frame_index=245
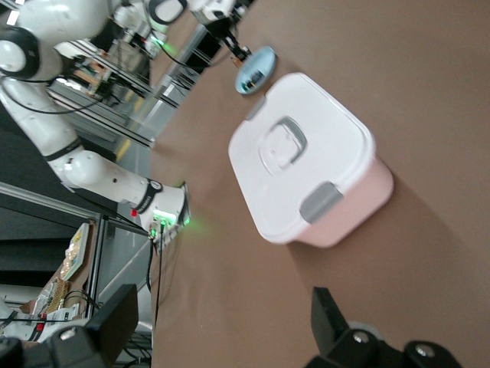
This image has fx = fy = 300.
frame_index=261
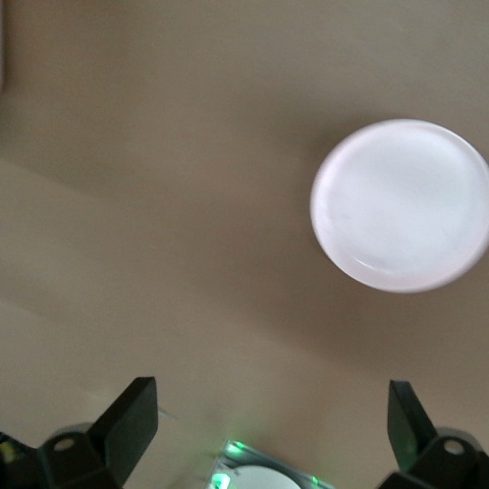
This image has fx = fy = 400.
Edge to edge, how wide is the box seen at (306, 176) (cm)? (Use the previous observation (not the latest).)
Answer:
23.6 centimeters
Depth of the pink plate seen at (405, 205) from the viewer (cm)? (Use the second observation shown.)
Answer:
42.0 centimeters
